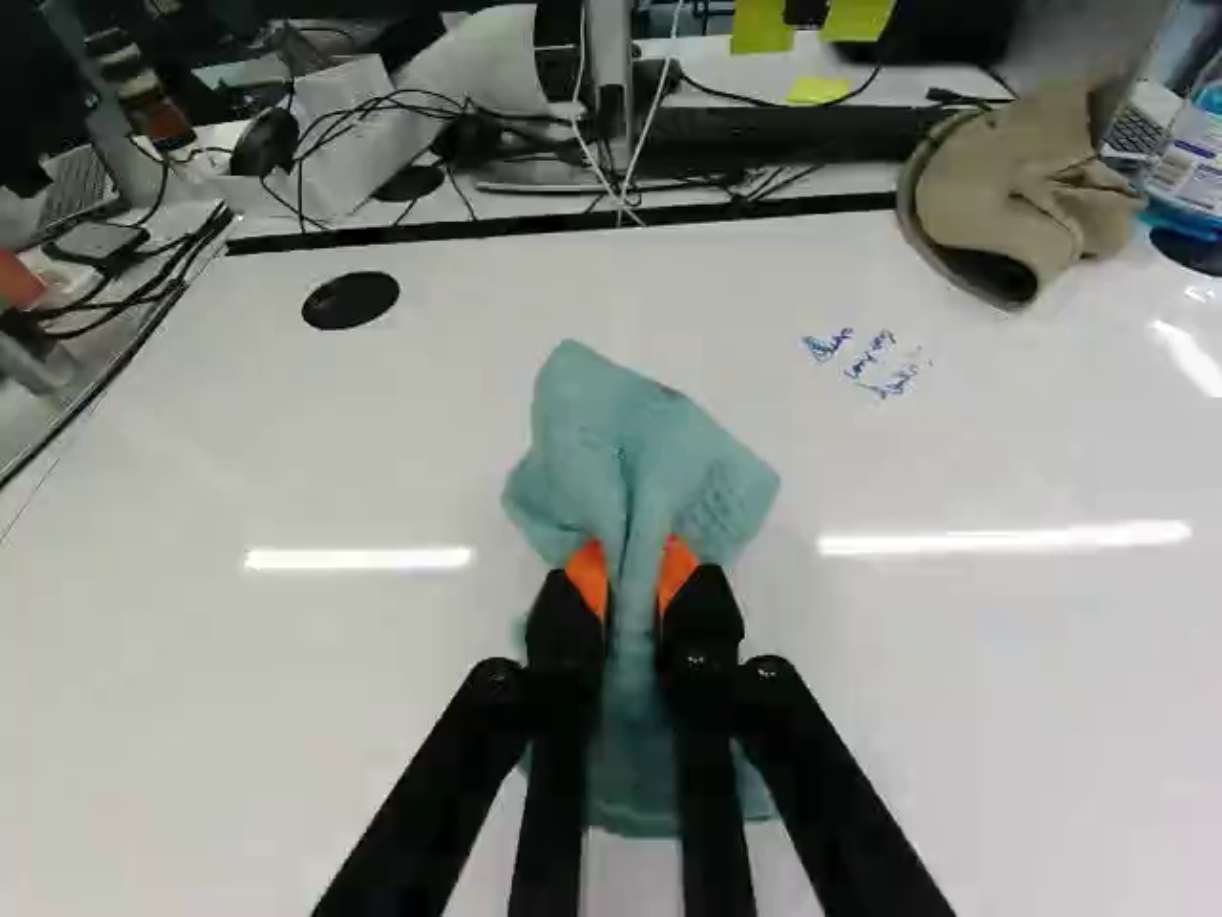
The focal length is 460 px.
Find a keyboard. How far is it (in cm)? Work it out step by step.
Position in the image: (707, 142)
Edges: (649, 141), (929, 130)
Size in pixels = sqrt((929 - 649)^2 + (141 - 130)^2) = 280 px
Actual size: about 31.5 cm
Distance = focal length * actual size / size in pixels = 460 * 31.5 / 280 = 51.8 cm
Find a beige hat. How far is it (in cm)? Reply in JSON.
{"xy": [1007, 195], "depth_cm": 43.6}
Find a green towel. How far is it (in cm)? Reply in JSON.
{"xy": [631, 467], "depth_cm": 15.8}
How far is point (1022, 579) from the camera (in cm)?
25.4
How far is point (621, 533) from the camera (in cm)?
14.5
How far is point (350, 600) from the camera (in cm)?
26.2
